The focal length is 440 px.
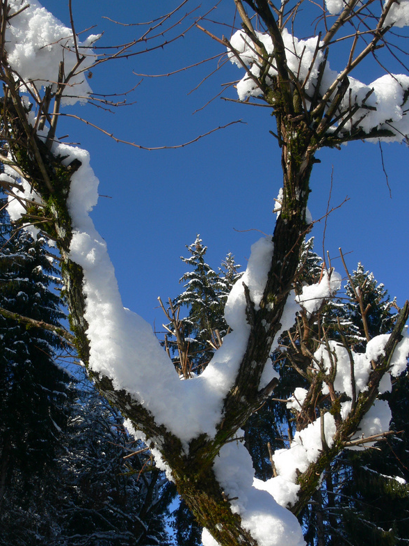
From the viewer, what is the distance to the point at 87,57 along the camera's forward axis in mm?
2853

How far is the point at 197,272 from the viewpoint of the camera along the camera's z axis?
15863 mm

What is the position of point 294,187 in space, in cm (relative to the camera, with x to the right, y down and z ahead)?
(56, -53, 275)

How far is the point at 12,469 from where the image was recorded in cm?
1089

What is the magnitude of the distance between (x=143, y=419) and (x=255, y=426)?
11.1 meters

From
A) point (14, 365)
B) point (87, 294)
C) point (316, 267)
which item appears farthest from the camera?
point (316, 267)

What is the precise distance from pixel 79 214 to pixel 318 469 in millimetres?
2616

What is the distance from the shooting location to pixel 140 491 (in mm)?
13933

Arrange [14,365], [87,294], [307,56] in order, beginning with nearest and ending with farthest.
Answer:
[87,294]
[307,56]
[14,365]

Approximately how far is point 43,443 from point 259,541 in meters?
9.92

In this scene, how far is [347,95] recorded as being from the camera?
2959 millimetres

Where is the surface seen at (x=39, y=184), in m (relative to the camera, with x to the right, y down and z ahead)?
(-0.98, -0.52, 2.59)

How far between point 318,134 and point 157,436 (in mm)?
2058

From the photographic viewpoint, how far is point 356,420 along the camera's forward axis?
3572 mm

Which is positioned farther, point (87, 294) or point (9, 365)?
point (9, 365)

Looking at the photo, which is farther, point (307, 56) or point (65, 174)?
point (307, 56)

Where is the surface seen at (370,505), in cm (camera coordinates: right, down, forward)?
(445, 624, 1183)

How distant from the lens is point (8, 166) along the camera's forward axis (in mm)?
2920

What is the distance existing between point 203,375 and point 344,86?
1979 millimetres

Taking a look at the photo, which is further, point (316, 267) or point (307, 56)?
point (316, 267)

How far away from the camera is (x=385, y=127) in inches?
121

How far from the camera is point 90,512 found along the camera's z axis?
601 inches

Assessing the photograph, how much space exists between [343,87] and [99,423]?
13.8 meters
